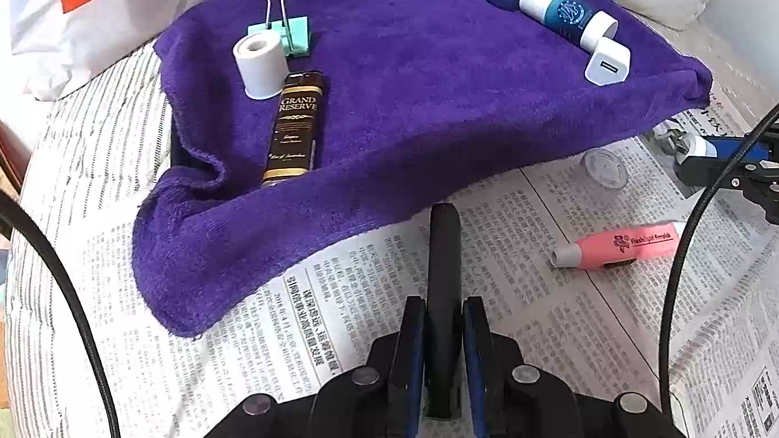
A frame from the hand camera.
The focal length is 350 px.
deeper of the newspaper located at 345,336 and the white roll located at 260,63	white roll
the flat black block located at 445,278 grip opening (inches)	0.5
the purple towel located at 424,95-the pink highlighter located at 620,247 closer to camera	pink highlighter
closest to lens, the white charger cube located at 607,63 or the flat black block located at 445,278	flat black block
